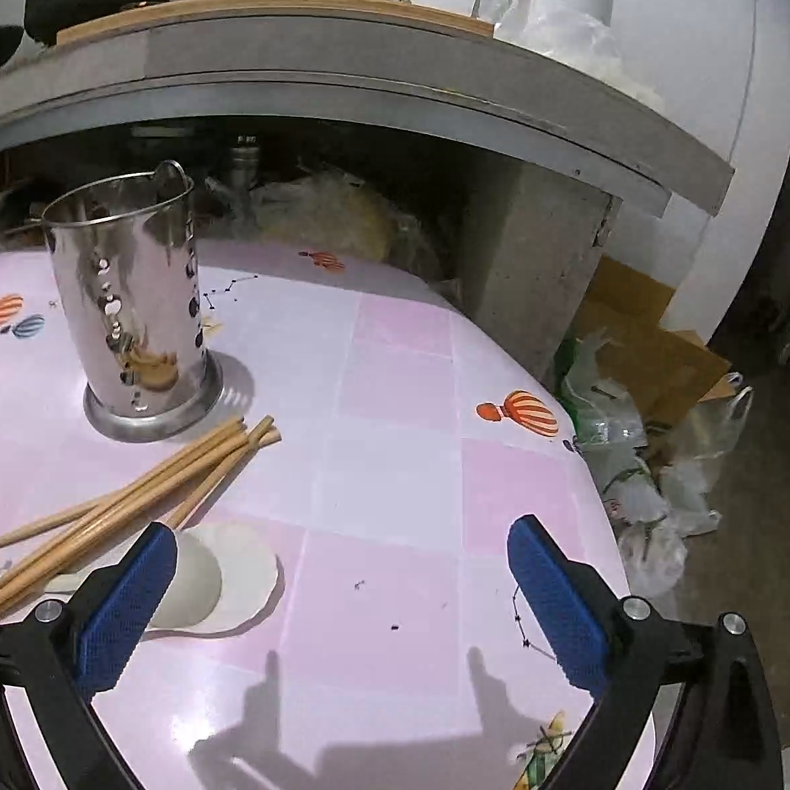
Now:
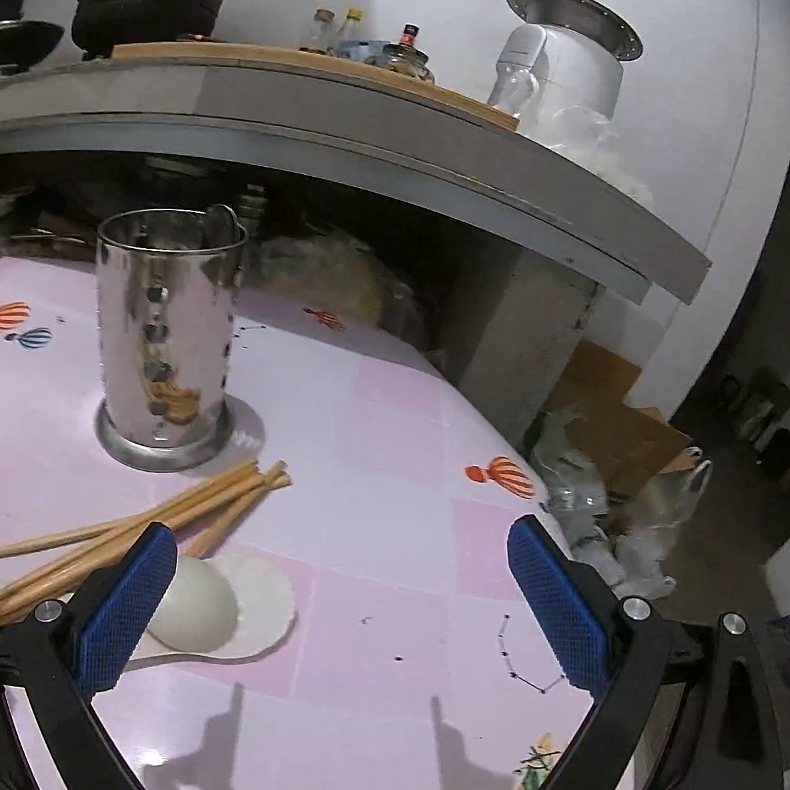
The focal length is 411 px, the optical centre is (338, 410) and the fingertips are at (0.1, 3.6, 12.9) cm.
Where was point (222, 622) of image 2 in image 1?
[204, 594]
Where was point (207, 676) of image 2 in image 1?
[188, 651]
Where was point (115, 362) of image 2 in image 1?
[85, 339]
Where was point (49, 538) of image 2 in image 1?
[43, 521]
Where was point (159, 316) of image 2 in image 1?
[109, 288]
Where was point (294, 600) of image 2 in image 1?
[278, 567]
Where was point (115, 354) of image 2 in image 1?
[83, 331]
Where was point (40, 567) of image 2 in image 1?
[34, 550]
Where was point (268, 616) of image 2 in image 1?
[250, 587]
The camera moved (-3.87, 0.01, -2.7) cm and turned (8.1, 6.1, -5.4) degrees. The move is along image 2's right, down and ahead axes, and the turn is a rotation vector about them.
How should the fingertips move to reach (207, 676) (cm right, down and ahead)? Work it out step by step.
Same point in image 1: (188, 651)
Lens distortion: too large to triangulate
Depth ≈ 18.1 cm
Right of the camera ≈ -7.2 cm
Down from the camera ≈ 14.4 cm
Offset = (right, down, depth) - fingertips = (-7.2, 14.4, 18.1) - (0.1, 3.6, 12.9) = (-7.3, 10.8, 5.2) cm
Is that point where the fingertips would close? no
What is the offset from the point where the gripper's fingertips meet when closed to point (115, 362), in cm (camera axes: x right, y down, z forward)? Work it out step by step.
Same point in image 1: (85, 339)
Lens distortion: too large to triangulate
Depth ≈ 23.9 cm
Right of the camera ≈ -14.6 cm
Down from the camera ≈ -3.1 cm
Offset = (right, down, depth) - fingertips = (-14.6, -3.1, 23.9) - (0.1, 3.6, 12.9) = (-14.7, -6.7, 11.0) cm
Is that point where the fingertips would close? no
